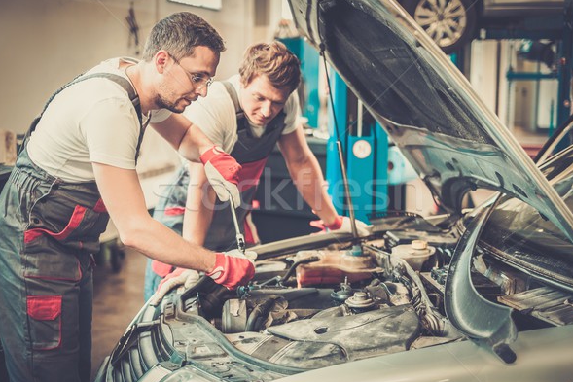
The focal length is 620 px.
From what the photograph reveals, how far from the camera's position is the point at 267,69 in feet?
8.18

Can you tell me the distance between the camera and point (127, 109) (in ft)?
6.13

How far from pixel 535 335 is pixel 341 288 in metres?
0.68

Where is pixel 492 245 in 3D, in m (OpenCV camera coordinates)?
(0.65, 0.17, 1.95)

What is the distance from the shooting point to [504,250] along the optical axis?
1.90m

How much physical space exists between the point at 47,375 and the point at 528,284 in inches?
60.3

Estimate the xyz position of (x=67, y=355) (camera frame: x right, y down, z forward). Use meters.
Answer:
(-0.73, 0.55, 2.08)

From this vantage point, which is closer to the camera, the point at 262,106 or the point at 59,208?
the point at 59,208

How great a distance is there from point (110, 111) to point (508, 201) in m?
1.34

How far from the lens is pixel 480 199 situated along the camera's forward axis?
6979 millimetres

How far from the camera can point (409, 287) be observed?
2.02 meters

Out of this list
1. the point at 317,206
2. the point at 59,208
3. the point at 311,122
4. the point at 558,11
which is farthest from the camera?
the point at 311,122

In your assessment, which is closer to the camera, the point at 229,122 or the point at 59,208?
the point at 59,208

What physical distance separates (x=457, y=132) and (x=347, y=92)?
2.35m

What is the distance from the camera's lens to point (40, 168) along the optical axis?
2.00 meters

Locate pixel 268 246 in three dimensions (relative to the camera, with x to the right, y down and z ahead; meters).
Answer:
(-0.07, 0.23, 2.53)

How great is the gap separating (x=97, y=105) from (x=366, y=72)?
960 mm

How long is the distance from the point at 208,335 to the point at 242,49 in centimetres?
640

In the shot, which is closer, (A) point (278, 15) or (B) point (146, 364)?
(B) point (146, 364)

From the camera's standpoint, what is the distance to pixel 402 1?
4.10m

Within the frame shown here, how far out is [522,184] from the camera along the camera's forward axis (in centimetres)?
154

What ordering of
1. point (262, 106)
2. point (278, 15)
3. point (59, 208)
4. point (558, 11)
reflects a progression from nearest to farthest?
point (59, 208) < point (262, 106) < point (558, 11) < point (278, 15)

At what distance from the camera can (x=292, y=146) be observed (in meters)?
3.08
